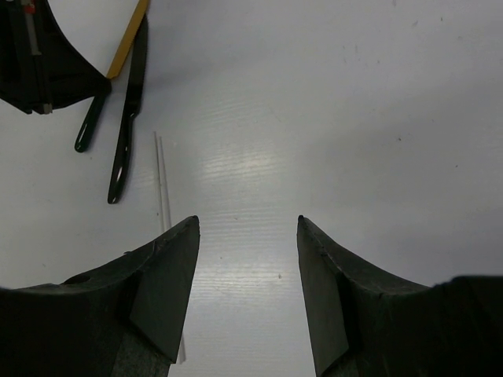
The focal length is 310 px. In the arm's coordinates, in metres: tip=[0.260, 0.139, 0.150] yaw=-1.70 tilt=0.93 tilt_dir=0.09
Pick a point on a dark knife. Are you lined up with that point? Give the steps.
Dark knife: pixel (138, 59)
Where the gripper would land, going straight down: (296, 211)
Error right in the image ≈ -0.166 m
Error up in the image ≈ 0.159 m
Image right, in the arm's axes = (cos(yaw), sin(yaw)) = (cos(-1.70), sin(-1.70)) = (-0.129, -0.992)
Image up, in the arm's axes = (-sin(yaw), cos(yaw)) = (0.992, -0.129)
Move = error right × image right + error up × image up = -0.166 × (-0.129, -0.992) + 0.159 × (0.992, -0.129) = (0.179, 0.144) m
New position = tip + move = (0.260, 0.139) + (0.179, 0.144) = (0.439, 0.283) m
Length of the move = √(0.179² + 0.144²) = 0.230 m
Lined up (within 0.02 m)? 0.230 ≥ 0.02, so no
